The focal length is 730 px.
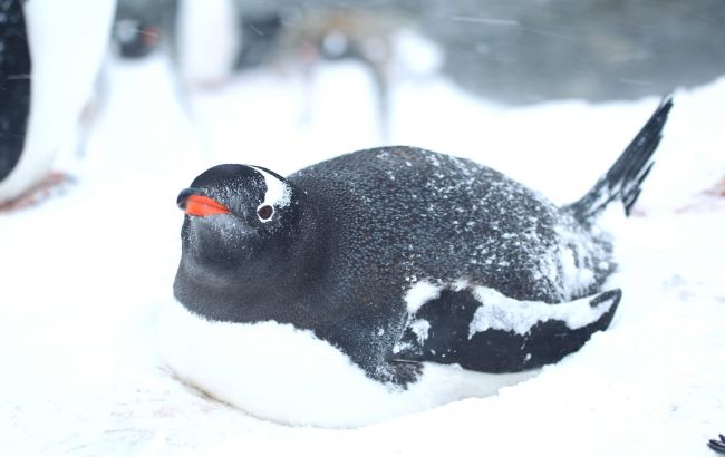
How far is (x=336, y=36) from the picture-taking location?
6129mm

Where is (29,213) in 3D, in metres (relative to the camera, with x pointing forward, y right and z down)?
(2.69, -1.23, -0.06)

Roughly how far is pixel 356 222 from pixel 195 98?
504 cm

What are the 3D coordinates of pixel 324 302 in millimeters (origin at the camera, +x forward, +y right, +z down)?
(1631, -86, 166)

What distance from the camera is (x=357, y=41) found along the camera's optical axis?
6.10 metres

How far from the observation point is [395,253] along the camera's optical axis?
1.69 meters

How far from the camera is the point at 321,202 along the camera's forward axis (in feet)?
5.83

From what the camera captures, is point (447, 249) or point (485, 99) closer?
point (447, 249)

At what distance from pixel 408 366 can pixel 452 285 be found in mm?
209

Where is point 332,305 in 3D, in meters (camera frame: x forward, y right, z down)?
(1.63, -0.07, 0.17)

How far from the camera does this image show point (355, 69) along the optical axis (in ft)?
19.4

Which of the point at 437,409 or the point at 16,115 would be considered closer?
the point at 437,409

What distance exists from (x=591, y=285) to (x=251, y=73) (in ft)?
20.2

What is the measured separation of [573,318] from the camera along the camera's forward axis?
1703mm

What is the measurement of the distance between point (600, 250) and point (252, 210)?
1.11 m

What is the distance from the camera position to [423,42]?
264 inches

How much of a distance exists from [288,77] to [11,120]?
456 centimetres

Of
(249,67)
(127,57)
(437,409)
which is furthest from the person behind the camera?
(249,67)

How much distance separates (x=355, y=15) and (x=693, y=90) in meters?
3.68

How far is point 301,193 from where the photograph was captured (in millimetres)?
1720

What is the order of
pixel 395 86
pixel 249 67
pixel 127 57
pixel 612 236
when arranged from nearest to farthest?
pixel 612 236 < pixel 127 57 < pixel 395 86 < pixel 249 67

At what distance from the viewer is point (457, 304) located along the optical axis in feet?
5.43

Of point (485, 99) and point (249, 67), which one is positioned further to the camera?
point (249, 67)
